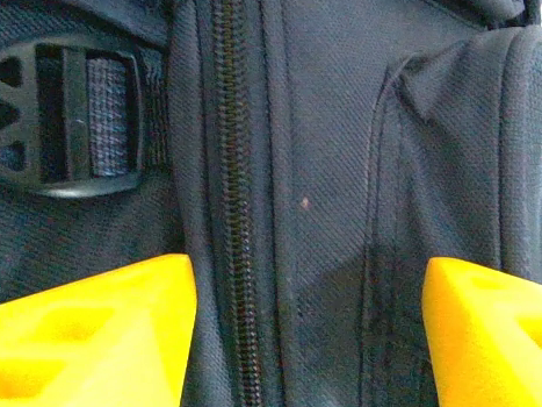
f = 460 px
Is the pointing axis of your fingers within 24 millimeters of the zipper at (229, 9)? No.
Which way is the bag at (280, 73) from the fingertips, left or right, and how far, in millimetres? Reply in plain English. The left/right gap between the gripper fingers and the bag at (280, 73) measures 6 millimeters left.
To aim the TCP right at the bag at (280, 73), is that up or down in the image? Reply in plain English. The gripper, to aim squarely at the bag at (280, 73), must move in the image up.
How far away from the viewer does the zipper at (229, 9) sit, in millimetres? Reply in plain English. The image puts the zipper at (229, 9) at a depth of 86 millimeters.
How far does the hand need to go straight ahead to be even with the bag at (280, 73), in millimetres? Reply in plain English. Only counting the approach direction, the bag at (280, 73) is forward of the fingertip plane by 16 millimeters.
